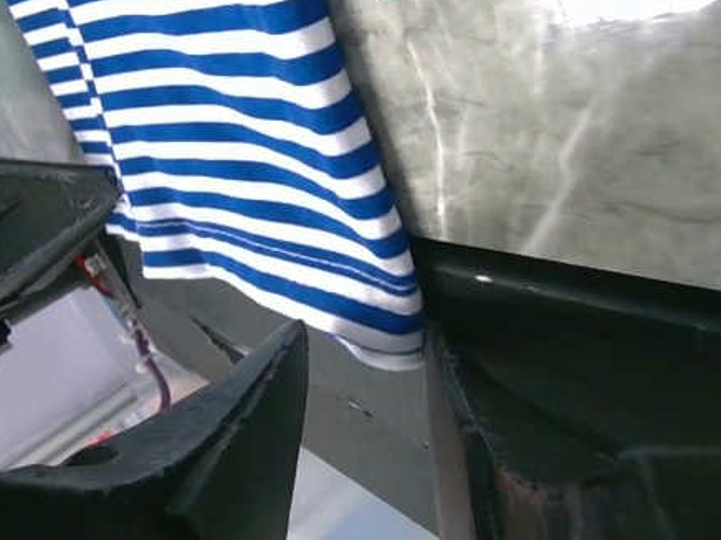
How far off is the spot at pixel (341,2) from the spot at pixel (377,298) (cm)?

Roughly 6.2 cm.

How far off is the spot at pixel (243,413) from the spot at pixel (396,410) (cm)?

Roughly 9.8 cm.

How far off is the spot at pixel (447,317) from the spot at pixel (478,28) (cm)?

Roughly 6.7 cm.

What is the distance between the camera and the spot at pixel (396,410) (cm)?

Roughly 18.7 cm.

